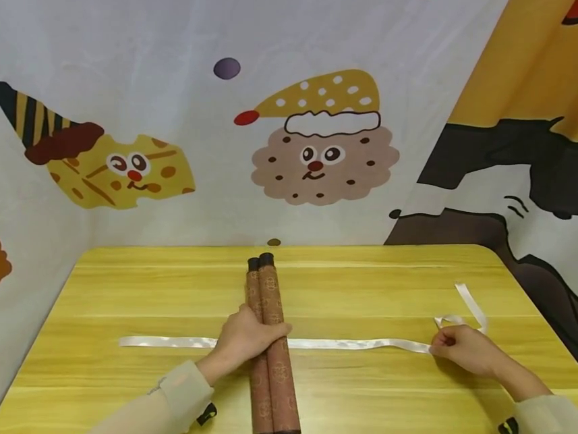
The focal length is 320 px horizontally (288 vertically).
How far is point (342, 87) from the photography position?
19.39 inches

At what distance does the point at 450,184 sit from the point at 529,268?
11.46 inches

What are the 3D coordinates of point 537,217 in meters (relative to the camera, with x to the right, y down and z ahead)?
(0.506, 0.001, 0.716)

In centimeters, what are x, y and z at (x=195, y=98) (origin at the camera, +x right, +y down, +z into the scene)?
(-14.3, -20.1, 46.6)

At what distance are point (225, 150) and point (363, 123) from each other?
0.240 m

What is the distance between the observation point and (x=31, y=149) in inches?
19.29

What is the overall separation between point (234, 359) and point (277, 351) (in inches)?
3.44

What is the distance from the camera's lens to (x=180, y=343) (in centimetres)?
59.9

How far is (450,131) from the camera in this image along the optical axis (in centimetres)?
57.8

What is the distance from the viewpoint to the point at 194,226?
71.9 centimetres

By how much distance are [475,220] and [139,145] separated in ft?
2.512

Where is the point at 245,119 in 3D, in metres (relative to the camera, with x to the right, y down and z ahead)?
(-0.071, -0.176, 0.506)

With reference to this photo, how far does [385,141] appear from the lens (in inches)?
22.76

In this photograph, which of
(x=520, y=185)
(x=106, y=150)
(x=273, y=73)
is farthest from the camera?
(x=520, y=185)

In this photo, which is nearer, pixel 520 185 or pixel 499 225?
pixel 520 185

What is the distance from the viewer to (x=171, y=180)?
0.585m

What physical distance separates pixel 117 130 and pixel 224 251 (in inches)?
16.34

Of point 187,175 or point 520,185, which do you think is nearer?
point 187,175

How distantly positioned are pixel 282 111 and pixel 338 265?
434 mm

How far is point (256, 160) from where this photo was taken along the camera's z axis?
57.7 centimetres

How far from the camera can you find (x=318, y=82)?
47.9 cm

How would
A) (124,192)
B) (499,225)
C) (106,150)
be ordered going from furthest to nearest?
(499,225), (124,192), (106,150)
